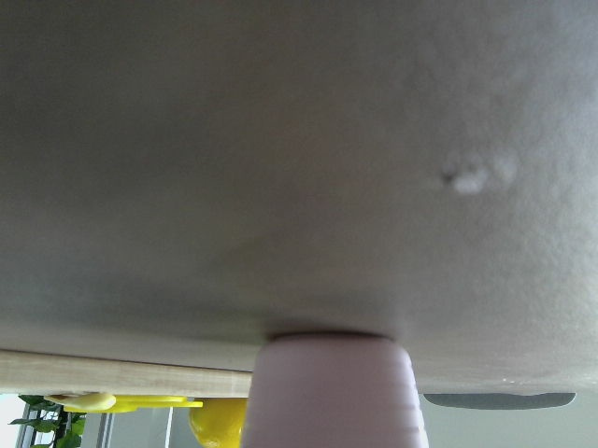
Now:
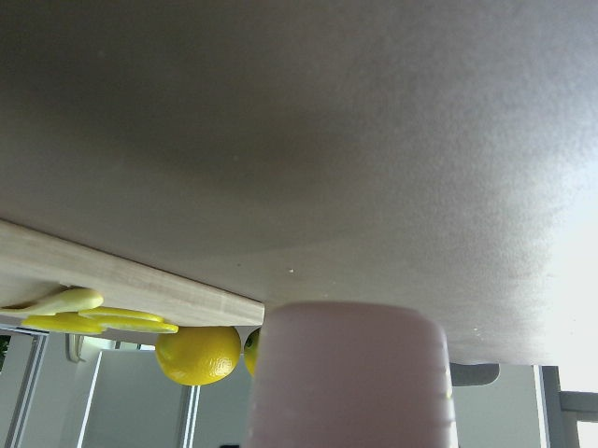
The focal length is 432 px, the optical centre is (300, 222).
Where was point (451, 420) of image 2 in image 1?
out of view
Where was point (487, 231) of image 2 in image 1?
[432, 340]
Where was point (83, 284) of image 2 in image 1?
[93, 391]
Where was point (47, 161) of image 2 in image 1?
[16, 330]
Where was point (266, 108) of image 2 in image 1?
[156, 307]
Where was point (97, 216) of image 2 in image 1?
[83, 347]
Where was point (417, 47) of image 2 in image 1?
[239, 281]
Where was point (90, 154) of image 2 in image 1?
[45, 327]
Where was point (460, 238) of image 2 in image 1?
[412, 344]
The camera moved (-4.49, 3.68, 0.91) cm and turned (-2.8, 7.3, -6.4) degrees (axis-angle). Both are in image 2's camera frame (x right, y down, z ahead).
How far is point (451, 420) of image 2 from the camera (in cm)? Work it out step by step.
Same point in image 1: out of view, so can't triangulate
Estimated depth ~ 15.5 cm
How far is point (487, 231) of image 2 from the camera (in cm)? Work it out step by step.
Same point in image 1: (432, 340)
Lens distortion: small
With the camera's turn undone = (432, 340) rotated by (2.8, -7.3, 6.4) degrees = (361, 325)
Disparity in x = 361 - 487 = -126 px
Pixels from centre = 361 - 300 = 61 px
Depth = (focal length * move right - pixels from centre * move ahead) / disparity = (432 * (-4.49) - 61 * 0.91) / (-126) = (-1939.68 - 55.51) / (-126) = -1995.19 / (-126) = 15.8 cm
